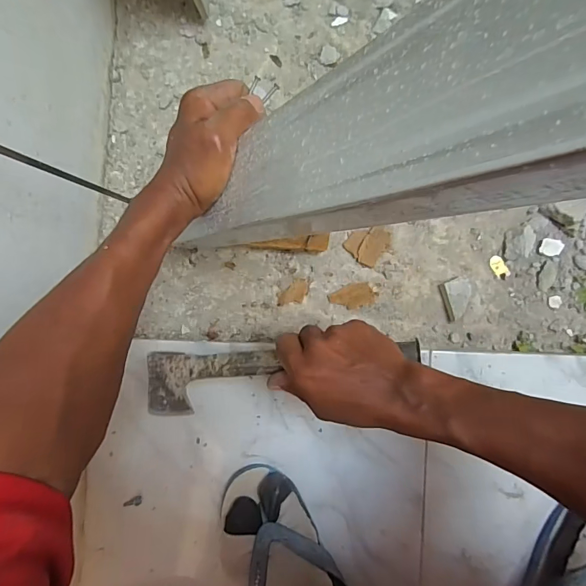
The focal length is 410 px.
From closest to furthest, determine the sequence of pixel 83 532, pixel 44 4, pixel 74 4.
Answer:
1. pixel 44 4
2. pixel 74 4
3. pixel 83 532

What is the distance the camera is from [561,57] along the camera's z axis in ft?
0.334

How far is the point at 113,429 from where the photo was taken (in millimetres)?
456

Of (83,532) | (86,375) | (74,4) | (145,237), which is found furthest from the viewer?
(83,532)

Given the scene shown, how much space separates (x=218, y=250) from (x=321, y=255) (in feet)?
0.391

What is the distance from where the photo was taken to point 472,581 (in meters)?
0.474

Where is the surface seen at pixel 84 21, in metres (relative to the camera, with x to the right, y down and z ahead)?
(-0.200, -0.260, 0.391)

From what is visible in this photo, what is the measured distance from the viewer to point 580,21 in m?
0.100

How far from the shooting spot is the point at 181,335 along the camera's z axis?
464 millimetres

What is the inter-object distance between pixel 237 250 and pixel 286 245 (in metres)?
0.060

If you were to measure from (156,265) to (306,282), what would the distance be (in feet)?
0.692

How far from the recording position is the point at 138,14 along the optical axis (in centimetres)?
46.0

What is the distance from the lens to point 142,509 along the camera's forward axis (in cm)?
45.6

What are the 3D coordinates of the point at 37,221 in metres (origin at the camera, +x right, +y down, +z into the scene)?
(-0.215, -0.060, 0.344)

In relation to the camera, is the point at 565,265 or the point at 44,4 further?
the point at 565,265

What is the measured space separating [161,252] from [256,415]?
0.236m

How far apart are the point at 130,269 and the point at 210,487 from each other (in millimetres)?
303

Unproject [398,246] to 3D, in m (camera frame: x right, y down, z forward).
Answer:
(0.123, -0.054, 0.480)

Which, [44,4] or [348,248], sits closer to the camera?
[44,4]

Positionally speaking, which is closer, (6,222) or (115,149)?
(6,222)

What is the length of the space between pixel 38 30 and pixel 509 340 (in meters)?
0.554

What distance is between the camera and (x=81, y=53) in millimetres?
390

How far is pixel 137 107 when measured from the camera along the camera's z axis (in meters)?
0.460
